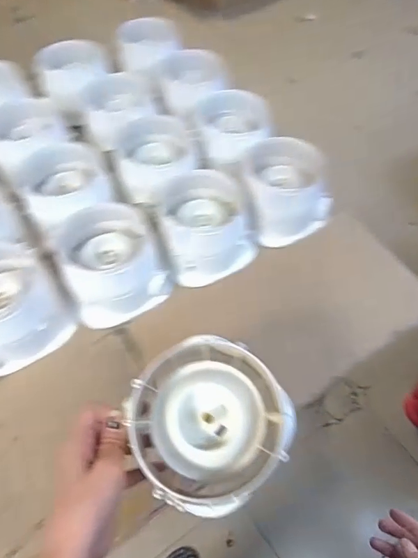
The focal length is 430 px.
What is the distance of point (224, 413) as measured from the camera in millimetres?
359

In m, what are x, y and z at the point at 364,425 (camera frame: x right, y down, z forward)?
(0.506, 0.474, 1.376)

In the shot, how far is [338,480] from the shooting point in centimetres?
127.6

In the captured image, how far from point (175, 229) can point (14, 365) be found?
27.0cm

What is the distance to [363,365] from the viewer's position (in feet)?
4.792

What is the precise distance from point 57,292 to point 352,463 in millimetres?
1129

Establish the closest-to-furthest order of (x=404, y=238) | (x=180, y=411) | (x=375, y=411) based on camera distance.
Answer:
1. (x=180, y=411)
2. (x=375, y=411)
3. (x=404, y=238)

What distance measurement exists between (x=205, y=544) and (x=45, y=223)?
1.041 meters

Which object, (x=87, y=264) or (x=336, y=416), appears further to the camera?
(x=336, y=416)

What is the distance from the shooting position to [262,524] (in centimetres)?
123.8

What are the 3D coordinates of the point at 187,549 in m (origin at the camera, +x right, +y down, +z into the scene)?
(-0.059, 0.754, 1.189)

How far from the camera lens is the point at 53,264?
1.826 ft

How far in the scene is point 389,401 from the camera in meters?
1.423

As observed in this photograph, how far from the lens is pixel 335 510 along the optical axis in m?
1.232

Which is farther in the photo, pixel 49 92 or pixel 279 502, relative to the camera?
pixel 279 502

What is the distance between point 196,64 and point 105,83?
0.169 m

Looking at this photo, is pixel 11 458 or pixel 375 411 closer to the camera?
pixel 11 458

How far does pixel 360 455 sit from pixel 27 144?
1256 millimetres

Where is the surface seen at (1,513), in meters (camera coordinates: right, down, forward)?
(-0.231, 0.261, 0.480)

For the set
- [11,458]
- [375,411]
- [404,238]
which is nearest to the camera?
[11,458]

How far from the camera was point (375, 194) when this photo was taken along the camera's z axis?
224.8 centimetres

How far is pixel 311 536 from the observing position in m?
1.210

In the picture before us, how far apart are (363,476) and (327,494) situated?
0.130 meters
